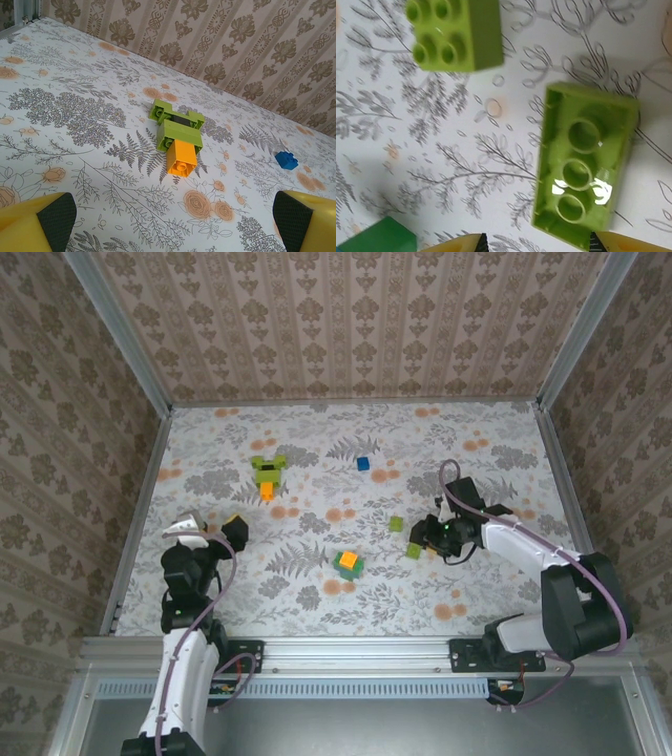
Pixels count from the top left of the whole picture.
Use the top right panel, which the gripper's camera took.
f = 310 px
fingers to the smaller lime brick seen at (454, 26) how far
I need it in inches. 3.3 in
